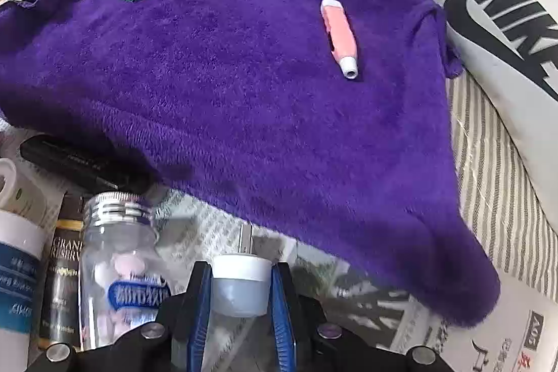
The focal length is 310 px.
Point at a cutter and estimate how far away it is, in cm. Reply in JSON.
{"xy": [341, 38], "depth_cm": 17.9}
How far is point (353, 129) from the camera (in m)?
0.158
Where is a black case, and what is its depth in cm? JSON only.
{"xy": [78, 159], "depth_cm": 13.5}
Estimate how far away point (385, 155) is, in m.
0.151
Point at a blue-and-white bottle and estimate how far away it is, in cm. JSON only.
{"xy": [0, 293], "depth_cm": 9.0}
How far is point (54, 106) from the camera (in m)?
0.124
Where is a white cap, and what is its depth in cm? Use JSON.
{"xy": [241, 286], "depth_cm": 10.8}
